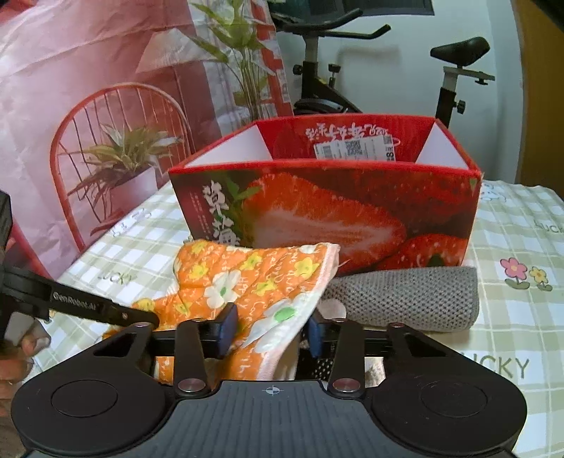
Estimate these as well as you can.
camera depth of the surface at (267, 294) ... 13.4 cm.
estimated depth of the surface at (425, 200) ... 17.5 cm.
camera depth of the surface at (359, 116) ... 35.1 cm.
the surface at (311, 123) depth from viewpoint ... 39.1 cm.
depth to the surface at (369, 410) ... 4.7 cm.
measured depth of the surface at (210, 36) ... 62.3 cm.
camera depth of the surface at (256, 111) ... 87.3 cm.
